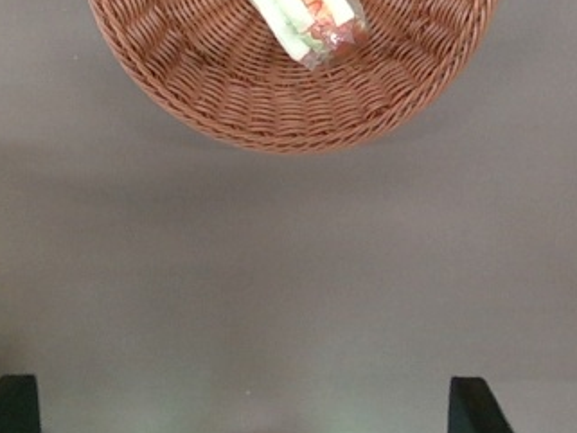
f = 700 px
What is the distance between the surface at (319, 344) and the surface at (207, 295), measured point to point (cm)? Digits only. 11.6
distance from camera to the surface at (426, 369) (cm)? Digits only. 68.4
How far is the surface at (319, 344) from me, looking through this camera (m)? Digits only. 0.673
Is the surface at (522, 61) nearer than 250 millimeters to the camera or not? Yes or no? No.
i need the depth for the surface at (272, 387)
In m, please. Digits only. 0.697
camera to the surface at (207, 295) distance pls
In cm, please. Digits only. 65.1
